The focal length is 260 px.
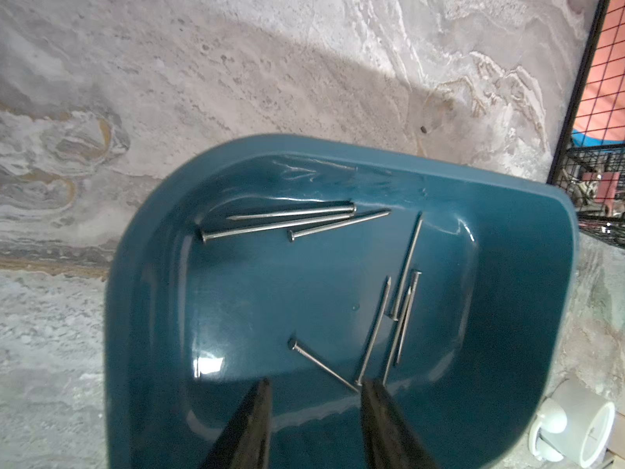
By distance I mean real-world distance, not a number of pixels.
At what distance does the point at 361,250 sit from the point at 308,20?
0.123m

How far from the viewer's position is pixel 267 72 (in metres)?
0.132

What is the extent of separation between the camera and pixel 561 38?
22.0 centimetres

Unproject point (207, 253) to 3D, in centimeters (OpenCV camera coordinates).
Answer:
(-5.3, 0.9, 13.3)

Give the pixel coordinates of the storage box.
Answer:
(143, 325)

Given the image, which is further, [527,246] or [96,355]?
[527,246]

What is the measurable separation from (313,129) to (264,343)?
0.118 meters

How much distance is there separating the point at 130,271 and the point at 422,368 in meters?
0.218

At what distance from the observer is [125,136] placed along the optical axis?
114 mm

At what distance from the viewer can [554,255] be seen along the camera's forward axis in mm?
163

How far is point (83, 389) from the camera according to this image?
12.3 cm

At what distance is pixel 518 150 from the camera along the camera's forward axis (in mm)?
222

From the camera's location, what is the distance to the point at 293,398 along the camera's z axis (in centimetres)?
16.6

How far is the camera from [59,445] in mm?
122

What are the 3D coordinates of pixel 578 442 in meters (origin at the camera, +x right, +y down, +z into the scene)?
(0.314, 0.229, 0.299)

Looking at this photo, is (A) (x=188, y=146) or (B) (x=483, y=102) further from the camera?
(B) (x=483, y=102)

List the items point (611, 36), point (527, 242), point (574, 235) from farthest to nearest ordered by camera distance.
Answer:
point (611, 36) → point (527, 242) → point (574, 235)

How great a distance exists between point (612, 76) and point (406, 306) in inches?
10.10
